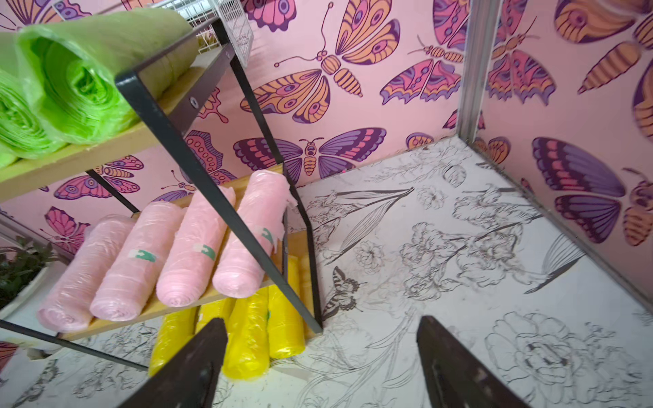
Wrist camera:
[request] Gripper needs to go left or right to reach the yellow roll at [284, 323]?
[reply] left
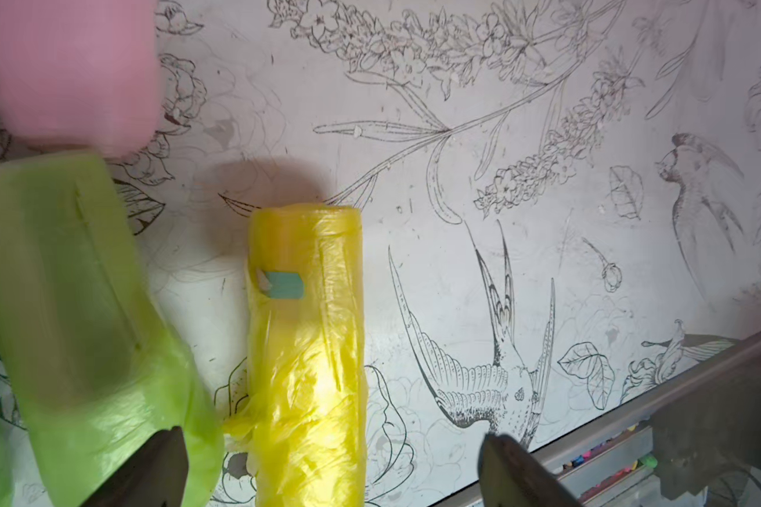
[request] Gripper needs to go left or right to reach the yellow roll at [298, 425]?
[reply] left
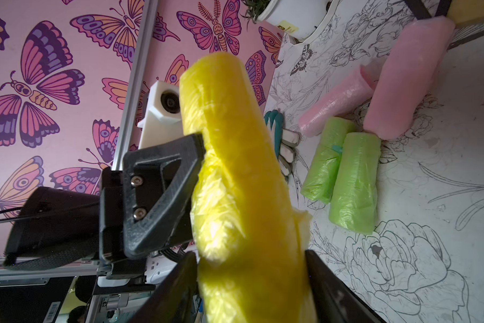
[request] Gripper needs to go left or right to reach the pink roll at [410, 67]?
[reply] right
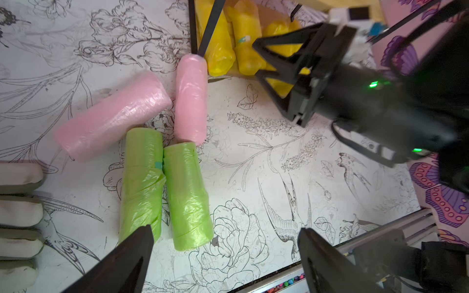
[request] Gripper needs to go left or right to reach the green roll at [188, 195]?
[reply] left
